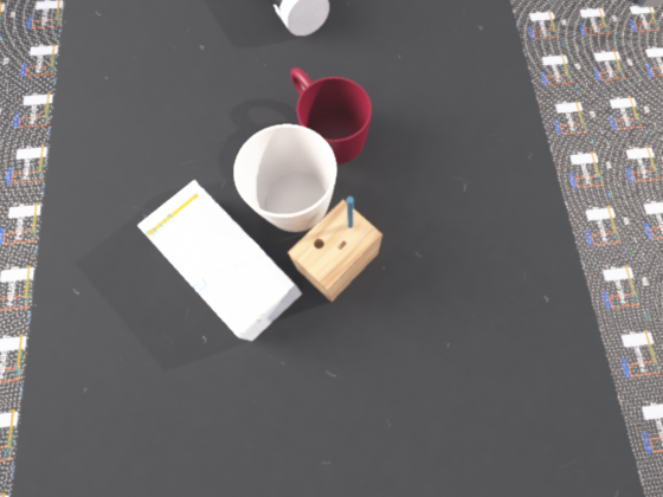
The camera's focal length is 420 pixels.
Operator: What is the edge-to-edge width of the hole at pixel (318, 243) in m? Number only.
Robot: 0.01
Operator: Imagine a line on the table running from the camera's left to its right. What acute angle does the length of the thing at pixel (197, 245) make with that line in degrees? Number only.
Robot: 46
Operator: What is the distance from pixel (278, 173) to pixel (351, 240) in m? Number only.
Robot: 0.13
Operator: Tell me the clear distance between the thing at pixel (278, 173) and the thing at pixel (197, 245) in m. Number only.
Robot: 0.02
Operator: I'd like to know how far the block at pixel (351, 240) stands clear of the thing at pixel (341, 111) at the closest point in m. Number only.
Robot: 0.06
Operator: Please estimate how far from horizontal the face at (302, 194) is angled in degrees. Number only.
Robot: 0
